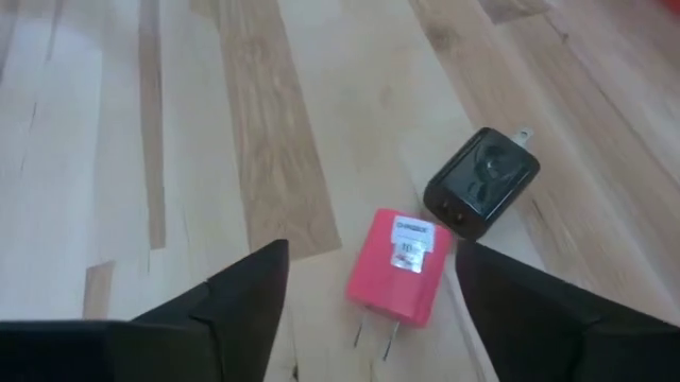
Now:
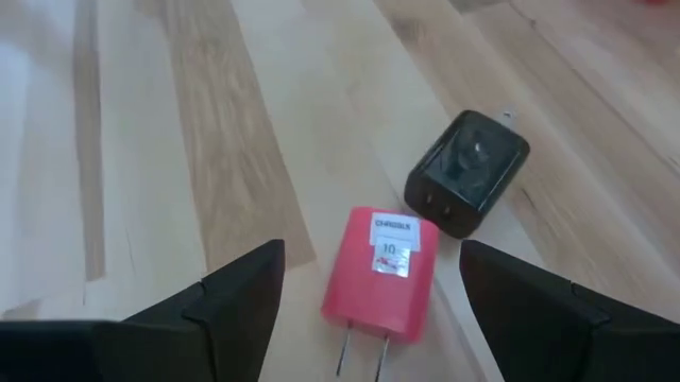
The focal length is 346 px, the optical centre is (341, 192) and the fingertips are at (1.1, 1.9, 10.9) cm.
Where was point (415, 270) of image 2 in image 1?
[426, 268]
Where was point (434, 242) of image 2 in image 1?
[445, 244]
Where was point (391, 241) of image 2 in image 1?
[409, 241]
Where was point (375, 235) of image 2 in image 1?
[396, 234]
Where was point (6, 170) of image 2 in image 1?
[85, 148]
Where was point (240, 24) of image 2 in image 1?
[286, 28]
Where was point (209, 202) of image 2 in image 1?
[253, 190]
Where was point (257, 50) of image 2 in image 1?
[300, 53]
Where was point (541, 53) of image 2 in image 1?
[568, 68]
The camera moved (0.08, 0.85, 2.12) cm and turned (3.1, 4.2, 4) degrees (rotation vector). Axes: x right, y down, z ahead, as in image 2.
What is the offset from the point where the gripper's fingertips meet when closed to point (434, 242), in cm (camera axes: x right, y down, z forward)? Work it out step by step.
In image 1: (445, 244)
Lens distortion: small
Corrected for the turn = (445, 244) rotated by (-3.1, -4.2, -4) degrees = (423, 256)
Parallax in y = 256 - 242 = 14 px
Pixels from centre = 256 - 192 = 64 px
Depth = (focal length * move down - pixels from centre * move ahead) / parallax = (346 * 0.85 - 64 * 2.12) / 14 = (294.1 - 135.68) / 14 = 158.42 / 14 = 11.3 cm
Right of the camera = (x - centre x) * depth / focal length = (434 - 341) * 11.3 / 346 = 3.0 cm
Down from the camera = (y - centre y) * depth / focal length = (242 - 192) * 11.3 / 346 = 1.6 cm
From the fingertips = (right, down, depth) - fingertips = (3.0, 1.6, 11.3) - (1.1, 1.9, 10.9) = (1.9, -0.3, 0.4) cm
Is that point where the fingertips would close? yes
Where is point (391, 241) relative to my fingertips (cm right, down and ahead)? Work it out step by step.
In image 1: (409, 241)
Lens distortion: small
Corrected for the turn = (409, 241) rotated by (-3.1, -4.2, -4) degrees = (387, 256)
Parallax in y = 256 - 241 = 15 px
Pixels from centre = 256 - 192 = 64 px
Depth = (focal length * move down - pixels from centre * move ahead) / parallax = (346 * 0.85 - 64 * 2.12) / 15 = (294.1 - 135.68) / 15 = 158.42 / 15 = 10.6 cm
Right of the camera = (x - centre x) * depth / focal length = (391 - 341) * 10.6 / 346 = 1.5 cm
Down from the camera = (y - centre y) * depth / focal length = (241 - 192) * 10.6 / 346 = 1.5 cm
From the fingertips = (right, down, depth) - fingertips = (1.5, 1.5, 10.6) - (1.1, 1.9, 10.9) = (0.4, -0.4, -0.3) cm
Is that point where the fingertips would close? yes
